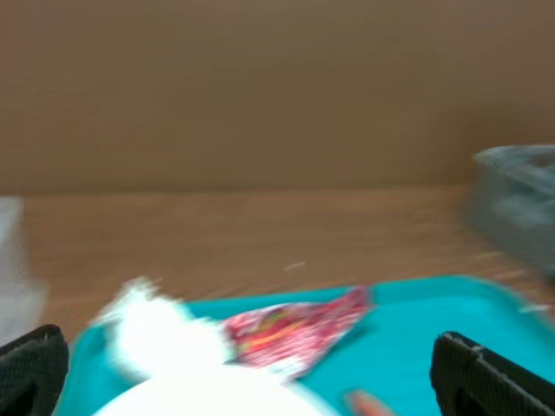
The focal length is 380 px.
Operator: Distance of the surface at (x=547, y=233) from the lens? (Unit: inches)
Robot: That's 17.5 inches.
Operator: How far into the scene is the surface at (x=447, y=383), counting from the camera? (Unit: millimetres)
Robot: It's about 91 millimetres away.
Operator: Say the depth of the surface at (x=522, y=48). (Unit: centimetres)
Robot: 60.9 centimetres, roughly.
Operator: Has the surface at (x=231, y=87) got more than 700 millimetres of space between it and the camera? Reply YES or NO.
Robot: NO.
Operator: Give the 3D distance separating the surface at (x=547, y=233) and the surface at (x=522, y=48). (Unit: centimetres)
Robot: approx 32.6 centimetres
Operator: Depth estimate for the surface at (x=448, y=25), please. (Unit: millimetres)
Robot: It's about 574 millimetres away.
